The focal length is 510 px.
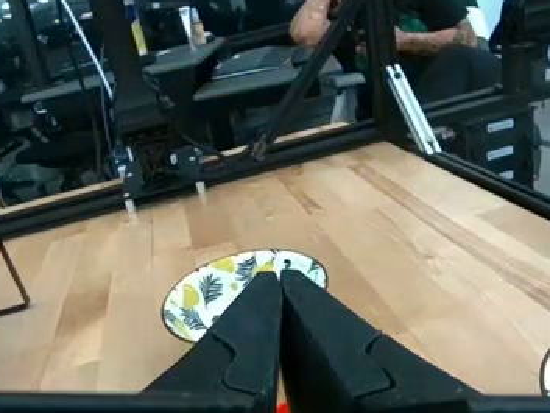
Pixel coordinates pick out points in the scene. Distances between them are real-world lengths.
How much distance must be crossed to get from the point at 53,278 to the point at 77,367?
0.19 metres

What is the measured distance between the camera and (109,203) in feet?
2.46

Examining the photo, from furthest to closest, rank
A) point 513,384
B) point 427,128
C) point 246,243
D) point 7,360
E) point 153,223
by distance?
point 427,128 > point 153,223 > point 246,243 > point 7,360 > point 513,384

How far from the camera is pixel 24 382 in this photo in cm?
39.3

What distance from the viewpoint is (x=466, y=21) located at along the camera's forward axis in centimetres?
174.2

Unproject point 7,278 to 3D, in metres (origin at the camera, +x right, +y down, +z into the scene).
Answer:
(-0.327, 0.087, 0.588)

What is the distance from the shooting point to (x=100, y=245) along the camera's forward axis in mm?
629

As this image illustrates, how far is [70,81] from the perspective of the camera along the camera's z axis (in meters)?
1.30

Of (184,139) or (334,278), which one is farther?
(184,139)

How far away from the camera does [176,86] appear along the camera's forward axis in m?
1.18

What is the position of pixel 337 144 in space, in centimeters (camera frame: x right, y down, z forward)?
(9.5, -9.8, 80.3)

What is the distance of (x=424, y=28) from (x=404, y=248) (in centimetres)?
147.1

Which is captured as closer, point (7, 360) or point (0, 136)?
point (7, 360)

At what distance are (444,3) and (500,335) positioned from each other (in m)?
1.65

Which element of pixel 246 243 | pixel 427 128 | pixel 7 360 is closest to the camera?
pixel 7 360

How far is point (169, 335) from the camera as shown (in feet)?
1.38

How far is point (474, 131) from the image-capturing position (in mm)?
839

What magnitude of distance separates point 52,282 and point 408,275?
1.269 feet

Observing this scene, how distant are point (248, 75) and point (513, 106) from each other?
26.61 inches

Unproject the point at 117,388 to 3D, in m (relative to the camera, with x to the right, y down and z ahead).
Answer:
(-0.118, 0.137, 0.369)

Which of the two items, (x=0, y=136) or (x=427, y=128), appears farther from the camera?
(x=0, y=136)

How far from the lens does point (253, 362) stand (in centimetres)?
6.5

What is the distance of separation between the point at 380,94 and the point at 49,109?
833 mm
